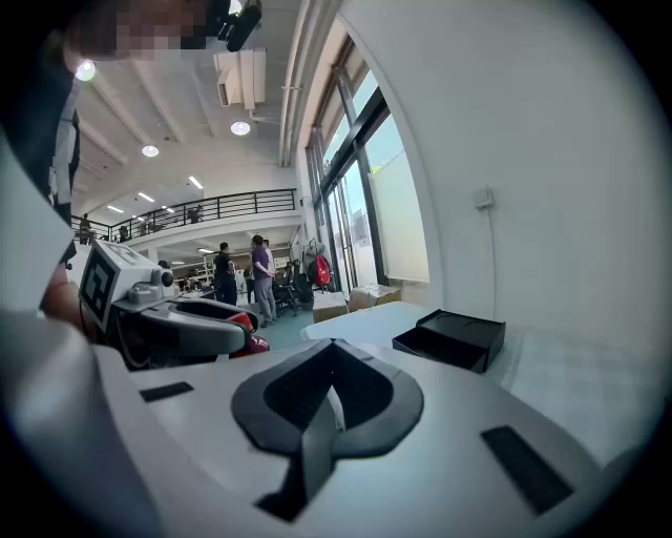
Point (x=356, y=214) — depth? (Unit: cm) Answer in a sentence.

Point (x=356, y=214) is at a depth of 228 centimeters.

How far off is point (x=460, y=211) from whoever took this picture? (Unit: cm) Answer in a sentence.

Point (x=460, y=211) lies at roughly 66 centimeters from the camera.

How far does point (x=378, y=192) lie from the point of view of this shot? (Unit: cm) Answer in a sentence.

The estimated depth of point (x=378, y=192) from the camera is 177 centimeters.

